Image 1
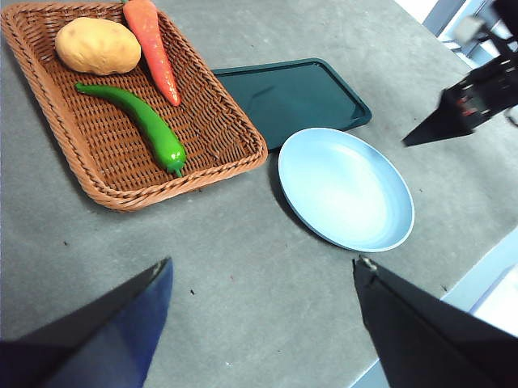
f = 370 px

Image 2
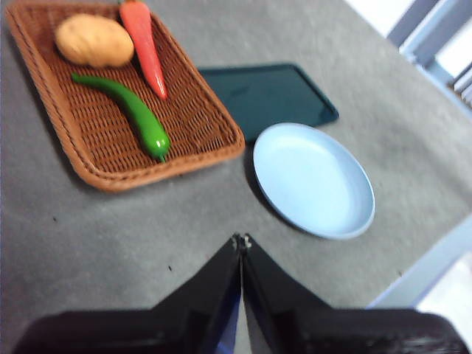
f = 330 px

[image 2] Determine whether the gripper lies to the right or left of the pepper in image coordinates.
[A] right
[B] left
A
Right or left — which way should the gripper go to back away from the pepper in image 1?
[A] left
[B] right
B
